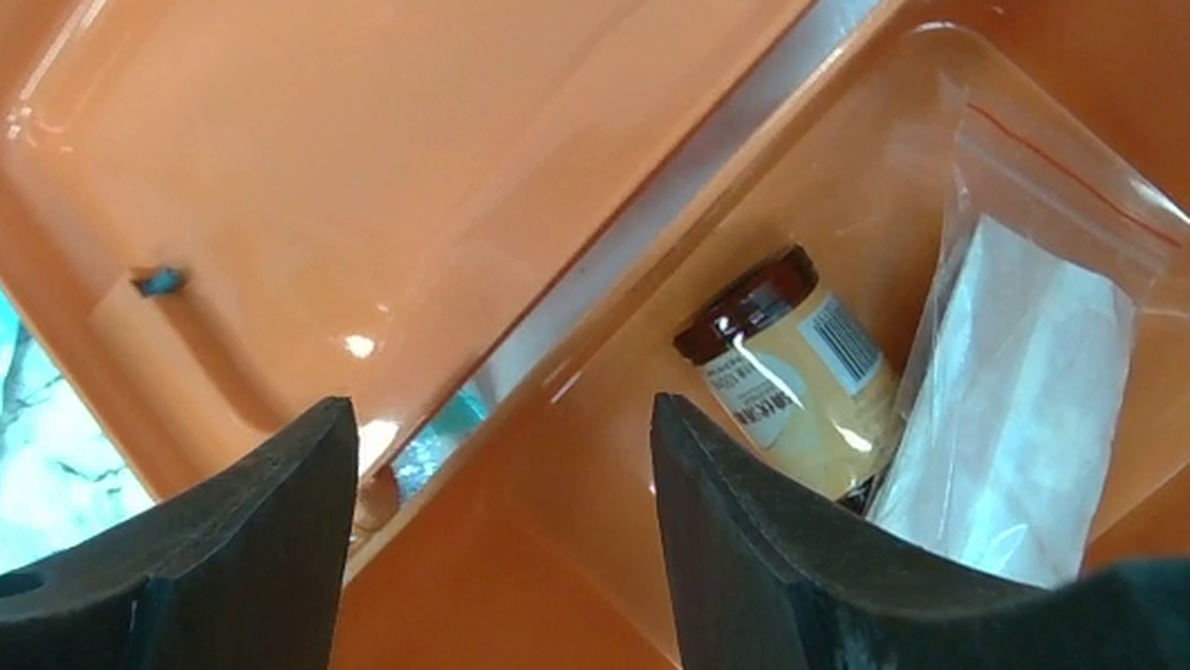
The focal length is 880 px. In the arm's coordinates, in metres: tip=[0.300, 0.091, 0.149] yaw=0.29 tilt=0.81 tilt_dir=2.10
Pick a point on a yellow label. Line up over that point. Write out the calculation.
Yellow label: pixel (807, 386)
Going straight down, the gripper lands at: (619, 327)
Offset right in the picture ≈ 0.055 m
Offset up in the picture ≈ -0.009 m
Picture right, in the arm's axes = (cos(yaw), sin(yaw)) = (cos(0.29), sin(0.29)) = (0.958, 0.286)
Picture up, in the arm's axes = (-sin(yaw), cos(yaw)) = (-0.286, 0.958)
Move = offset right × picture right + offset up × picture up = 0.055 × (0.958, 0.286) + (-0.009) × (-0.286, 0.958) = (0.055, 0.007) m
Target = tip + move = (0.300, 0.091) + (0.055, 0.007) = (0.355, 0.098) m
Length of the move = √(0.055² + 0.007²) = 0.055 m
Lined up before moving (within 0.02 m)? 0.055 ≥ 0.02, so no
